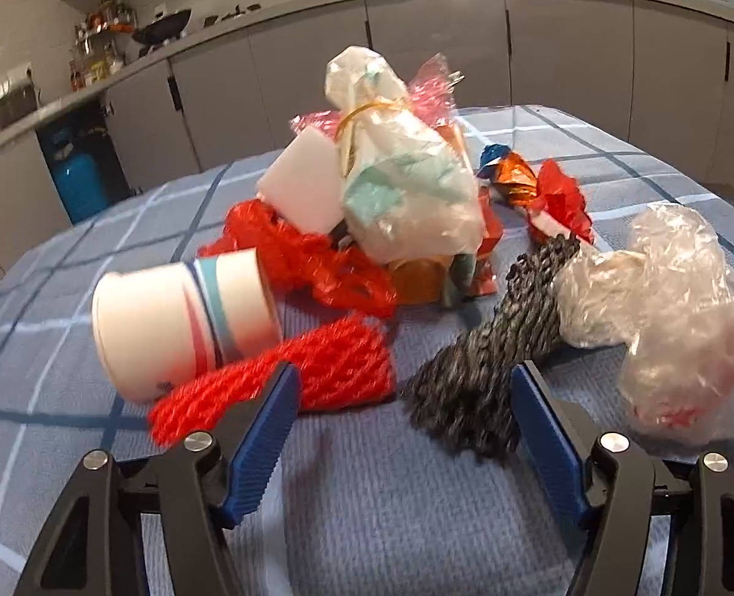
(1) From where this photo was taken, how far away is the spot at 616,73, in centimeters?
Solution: I'd say 85.7 centimeters.
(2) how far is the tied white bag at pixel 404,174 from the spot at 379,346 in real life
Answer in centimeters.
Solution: About 7.6 centimeters, straight-line.
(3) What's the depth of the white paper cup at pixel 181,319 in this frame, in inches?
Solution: The camera is 6.2 inches from the white paper cup at pixel 181,319.
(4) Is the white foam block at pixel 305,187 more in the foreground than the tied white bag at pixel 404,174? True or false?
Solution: False
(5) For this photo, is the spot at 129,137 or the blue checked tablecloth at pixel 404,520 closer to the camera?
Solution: The nearer one is the blue checked tablecloth at pixel 404,520.
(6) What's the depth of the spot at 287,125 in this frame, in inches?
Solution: Somewhere near 49.6 inches.
